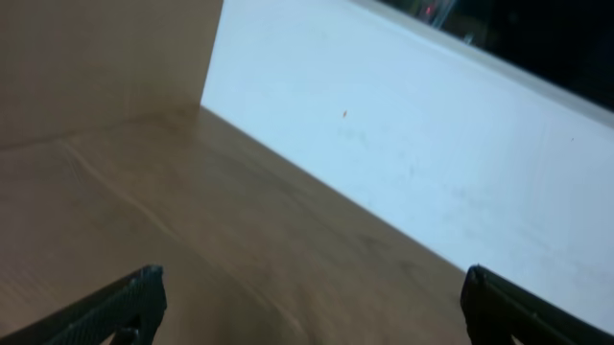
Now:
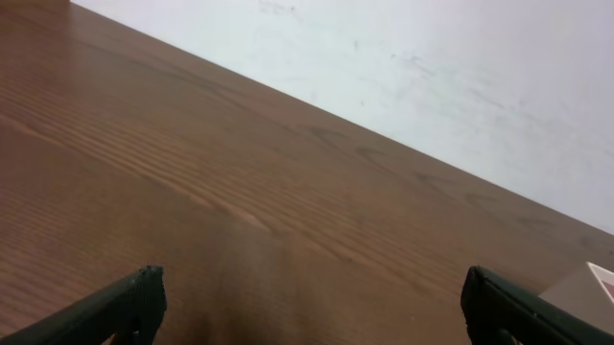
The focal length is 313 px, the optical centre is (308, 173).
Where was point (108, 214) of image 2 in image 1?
[201, 305]
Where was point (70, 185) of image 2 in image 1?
[181, 277]
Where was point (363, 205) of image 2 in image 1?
[392, 325]
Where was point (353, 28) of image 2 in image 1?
[411, 158]
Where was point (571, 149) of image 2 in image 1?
out of view
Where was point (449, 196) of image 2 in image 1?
hidden
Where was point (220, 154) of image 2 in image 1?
[283, 259]
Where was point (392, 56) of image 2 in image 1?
[444, 186]
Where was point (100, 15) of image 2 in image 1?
[217, 117]
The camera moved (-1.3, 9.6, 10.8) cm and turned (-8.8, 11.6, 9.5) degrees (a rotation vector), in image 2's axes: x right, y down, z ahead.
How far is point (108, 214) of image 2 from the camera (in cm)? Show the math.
Match in image 1: (201, 305)
Lens distortion: small
With the camera's turn undone = (201, 305) rotated by (8.8, -11.6, -9.5) degrees = (154, 281)
Shift in y = 281 - 214 = 67 px
Pixels from centre = 281 - 173 = 108 px
Depth = (focal length * move down - pixels from centre * move ahead) / shift = (313 * 9.6 - 108 * 10.8) / 67 = (3004.8 - 1166.4) / 67 = 1838.4 / 67 = 27.4 cm
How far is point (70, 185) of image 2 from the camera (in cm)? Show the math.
Match in image 1: (181, 277)
Lens distortion: small
With the camera's turn undone = (181, 277) rotated by (8.8, -11.6, -9.5) degrees = (125, 259)
Shift in y = 259 - 185 = 74 px
Pixels from centre = 259 - 173 = 86 px
Depth = (focal length * move down - pixels from centre * move ahead) / shift = (313 * 9.6 - 86 * 10.8) / 74 = (3004.8 - 928.8) / 74 = 2076 / 74 = 28.1 cm
